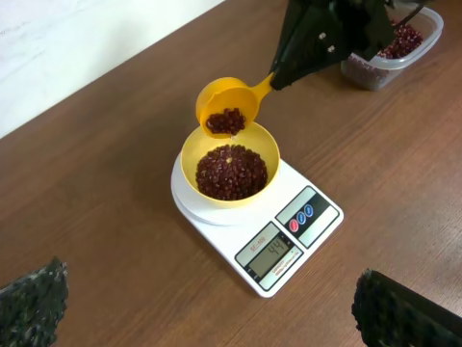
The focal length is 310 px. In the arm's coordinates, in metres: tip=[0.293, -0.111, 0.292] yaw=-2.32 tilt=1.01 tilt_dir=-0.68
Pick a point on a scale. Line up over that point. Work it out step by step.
Scale: at (268, 234)
Where the gripper would land: (241, 342)
Error right in the picture ≈ 0.038 m
Error up in the picture ≈ 0.120 m
Picture right, in the arm's axes = (cos(yaw), sin(yaw)) = (cos(-2.32), sin(-2.32)) = (-0.681, -0.732)
Picture up, in the arm's axes = (-sin(yaw), cos(yaw)) = (0.732, -0.681)
Move = error right × picture right + error up × picture up = 0.038 × (-0.681, -0.732) + 0.120 × (0.732, -0.681) = (0.062, -0.110) m
Target = tip + move = (0.293, -0.111) + (0.062, -0.110) = (0.355, -0.221) m
Length of the move = √(0.062² + (-0.110)²) = 0.126 m
Lined up to begin with (within 0.02 m)? 0.126 ≥ 0.02, so no
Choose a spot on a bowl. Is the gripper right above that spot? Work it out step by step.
Bowl: at (252, 138)
Where the gripper would land: (241, 342)
Error right in the picture ≈ 0.023 m
Error up in the picture ≈ 0.235 m
Picture right, in the arm's axes = (cos(yaw), sin(yaw)) = (cos(-2.32), sin(-2.32)) = (-0.681, -0.732)
Picture up, in the arm's axes = (-sin(yaw), cos(yaw)) = (0.732, -0.681)
Move = error right × picture right + error up × picture up = 0.023 × (-0.681, -0.732) + 0.235 × (0.732, -0.681) = (0.156, -0.177) m
Target = tip + move = (0.293, -0.111) + (0.156, -0.177) = (0.449, -0.288) m
Length of the move = √(0.156² + (-0.177)²) = 0.236 m
Lined up (within 0.02 m)? 0.236 ≥ 0.02, so no
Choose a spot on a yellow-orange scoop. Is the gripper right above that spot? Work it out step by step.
Yellow-orange scoop: at (227, 93)
Where the gripper would land: (241, 342)
Error right in the picture ≈ -0.002 m
Error up in the picture ≈ 0.205 m
Picture right, in the arm's axes = (cos(yaw), sin(yaw)) = (cos(-2.32), sin(-2.32)) = (-0.681, -0.732)
Picture up, in the arm's axes = (-sin(yaw), cos(yaw)) = (0.732, -0.681)
Move = error right × picture right + error up × picture up = -0.002 × (-0.681, -0.732) + 0.205 × (0.732, -0.681) = (0.151, -0.138) m
Target = tip + move = (0.293, -0.111) + (0.151, -0.138) = (0.444, -0.249) m
Length of the move = √(0.151² + (-0.138)²) = 0.205 m
Lined up (within 0.02 m)? 0.205 ≥ 0.02, so no
